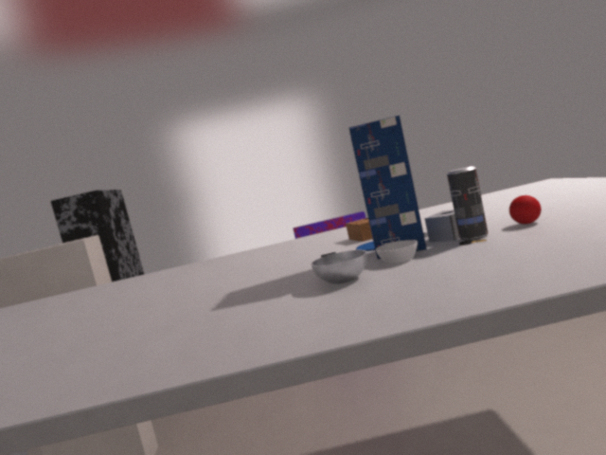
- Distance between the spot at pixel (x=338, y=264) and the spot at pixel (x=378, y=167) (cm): 23.1 centimeters
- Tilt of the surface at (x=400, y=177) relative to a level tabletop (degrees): 90°
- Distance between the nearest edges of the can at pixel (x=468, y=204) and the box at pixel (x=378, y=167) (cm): 6.7 centimeters
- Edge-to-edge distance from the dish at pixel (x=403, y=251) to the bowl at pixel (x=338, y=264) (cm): 3.7 centimeters
